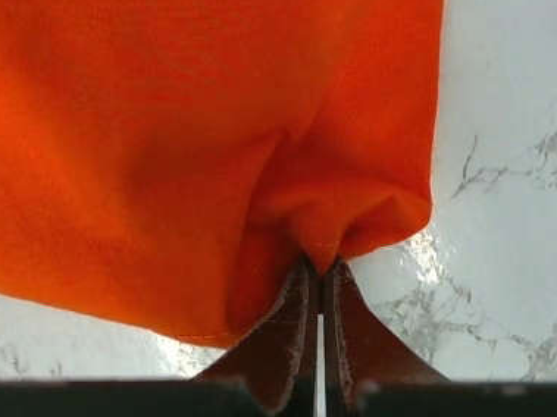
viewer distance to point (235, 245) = 15 cm.
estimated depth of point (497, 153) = 15 cm.
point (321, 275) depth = 13 cm.
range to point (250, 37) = 14 cm.
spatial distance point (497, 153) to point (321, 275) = 6 cm.
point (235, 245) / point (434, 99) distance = 6 cm.
